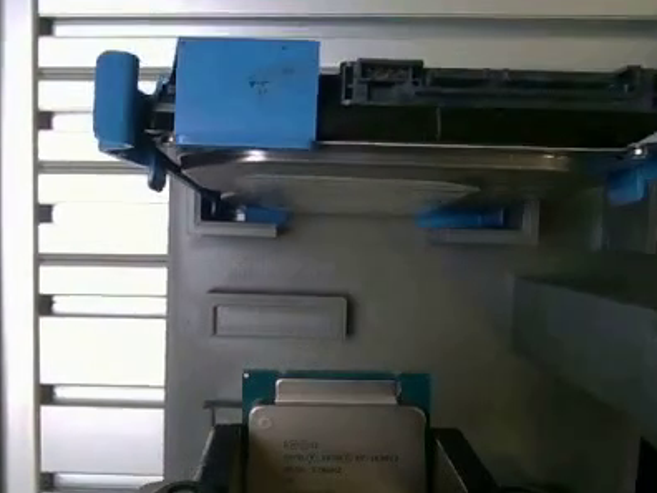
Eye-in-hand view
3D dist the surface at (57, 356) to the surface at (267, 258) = 10 cm.
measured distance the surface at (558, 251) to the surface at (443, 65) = 9 cm.
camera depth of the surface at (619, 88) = 13 cm.
